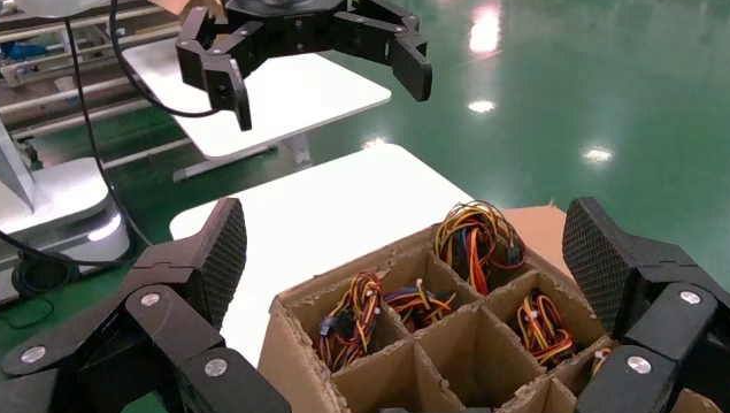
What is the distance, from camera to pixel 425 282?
0.567 metres

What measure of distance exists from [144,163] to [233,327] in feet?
6.384

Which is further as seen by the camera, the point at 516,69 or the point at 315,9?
the point at 516,69

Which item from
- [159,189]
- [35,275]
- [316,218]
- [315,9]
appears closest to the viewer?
[315,9]

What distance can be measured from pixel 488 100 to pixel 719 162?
114.7 cm

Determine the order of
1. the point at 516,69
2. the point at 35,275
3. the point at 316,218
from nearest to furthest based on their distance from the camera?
the point at 316,218
the point at 35,275
the point at 516,69

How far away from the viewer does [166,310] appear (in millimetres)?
97

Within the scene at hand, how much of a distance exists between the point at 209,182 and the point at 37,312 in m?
0.854

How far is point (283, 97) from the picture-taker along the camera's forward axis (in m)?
1.601

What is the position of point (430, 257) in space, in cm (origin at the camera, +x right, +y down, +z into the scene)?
(7.2, 5.5, 55.6)

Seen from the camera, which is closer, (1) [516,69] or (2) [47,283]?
(2) [47,283]

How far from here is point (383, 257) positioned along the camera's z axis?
54.4cm

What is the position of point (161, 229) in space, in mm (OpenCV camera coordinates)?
(-830, 93, 2056)

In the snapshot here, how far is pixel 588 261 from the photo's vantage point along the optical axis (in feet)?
0.434

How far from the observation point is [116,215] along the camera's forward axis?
6.246 ft

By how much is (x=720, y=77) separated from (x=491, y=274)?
307.4 centimetres

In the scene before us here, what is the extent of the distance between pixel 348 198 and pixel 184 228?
35.6 centimetres

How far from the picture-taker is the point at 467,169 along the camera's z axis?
2.267m

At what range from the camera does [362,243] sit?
3.110ft

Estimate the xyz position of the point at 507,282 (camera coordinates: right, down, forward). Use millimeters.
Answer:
(153, 81, 540)

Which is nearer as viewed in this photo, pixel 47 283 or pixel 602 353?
pixel 602 353

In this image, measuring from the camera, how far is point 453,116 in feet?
8.798

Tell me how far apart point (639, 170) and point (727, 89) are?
43.32 inches
